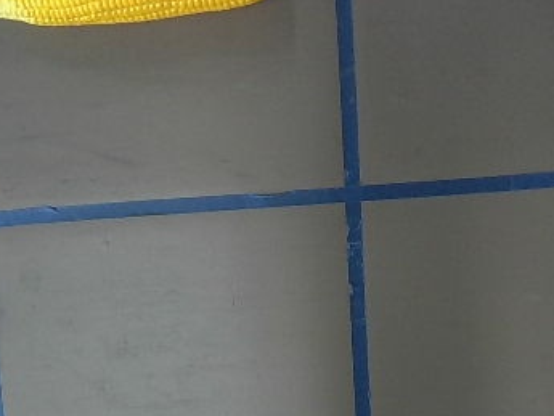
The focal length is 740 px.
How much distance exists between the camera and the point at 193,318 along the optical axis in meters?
0.470

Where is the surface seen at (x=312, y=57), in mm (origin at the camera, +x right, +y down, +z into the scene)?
(21, -92, 463)

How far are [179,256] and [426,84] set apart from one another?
0.185 meters

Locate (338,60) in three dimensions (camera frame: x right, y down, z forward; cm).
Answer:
(3.7, -9.0, 46.3)

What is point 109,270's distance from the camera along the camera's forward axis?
46.8 cm

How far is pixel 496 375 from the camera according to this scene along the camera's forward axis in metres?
0.474

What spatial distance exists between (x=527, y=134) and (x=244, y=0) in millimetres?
189

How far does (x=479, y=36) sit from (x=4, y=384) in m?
0.371

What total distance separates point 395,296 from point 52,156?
0.234 metres

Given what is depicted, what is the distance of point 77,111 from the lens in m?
0.463

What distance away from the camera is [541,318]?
1.551 ft

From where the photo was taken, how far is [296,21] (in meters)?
0.462

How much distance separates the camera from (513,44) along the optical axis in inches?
18.26

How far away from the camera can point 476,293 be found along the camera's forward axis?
1.547 feet

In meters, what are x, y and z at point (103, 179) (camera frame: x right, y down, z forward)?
(-0.109, -0.018, 0.465)

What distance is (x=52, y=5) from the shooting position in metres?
0.424

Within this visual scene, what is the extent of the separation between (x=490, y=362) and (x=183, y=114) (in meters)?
0.249

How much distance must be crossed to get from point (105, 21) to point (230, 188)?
0.403 feet
